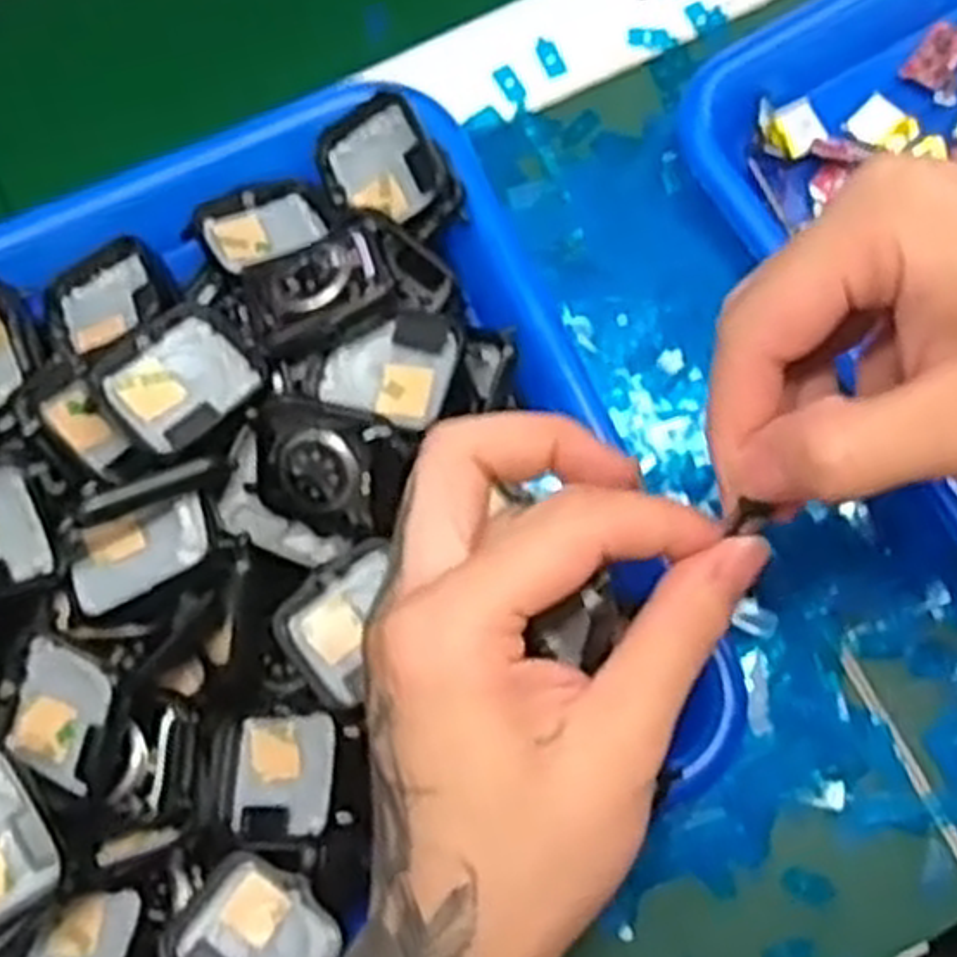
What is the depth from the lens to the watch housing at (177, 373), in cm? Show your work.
Opposite edges: (119, 424), (236, 337)
Actual size across the view ~ 4.2 cm
Apparent size = sqrt((236 - 119)**2 + (424 - 337)**2) = 146 px
Focal length ~ 1240 px
Depth = focal length * actual size / apparent size = 1240 * 4.2 / 146 = 35.7 cm
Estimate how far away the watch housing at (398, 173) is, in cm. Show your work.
Opposite edges: (347, 115), (430, 239)
Actual size across the view ~ 4.8 cm
Apparent size = sqrt((430 - 347)**2 + (239 - 115)**2) = 149 px
Depth = focal length * actual size / apparent size = 1240 * 4.8 / 149 = 39.9 cm
